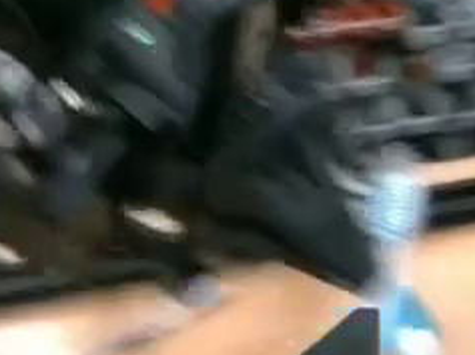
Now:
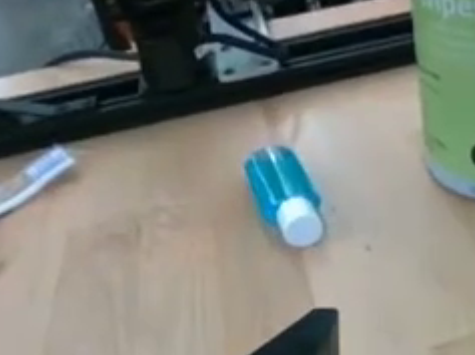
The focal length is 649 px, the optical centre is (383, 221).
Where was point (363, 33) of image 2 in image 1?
[467, 189]
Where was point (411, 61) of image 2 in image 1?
out of view
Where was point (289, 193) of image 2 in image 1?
[411, 325]
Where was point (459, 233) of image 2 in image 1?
out of view
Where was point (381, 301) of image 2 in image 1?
out of view
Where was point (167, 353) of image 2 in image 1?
out of view
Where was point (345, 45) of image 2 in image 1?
[451, 201]
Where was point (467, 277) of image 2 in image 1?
out of view
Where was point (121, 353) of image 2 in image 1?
out of view
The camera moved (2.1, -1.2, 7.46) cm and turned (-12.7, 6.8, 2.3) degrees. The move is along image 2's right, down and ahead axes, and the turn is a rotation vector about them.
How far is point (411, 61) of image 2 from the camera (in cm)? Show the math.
Same point in image 1: out of view, so can't triangulate
Estimated depth ~ 55.9 cm
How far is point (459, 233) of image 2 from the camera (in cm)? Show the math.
Same point in image 1: out of view, so can't triangulate
Estimated depth ~ 36.9 cm
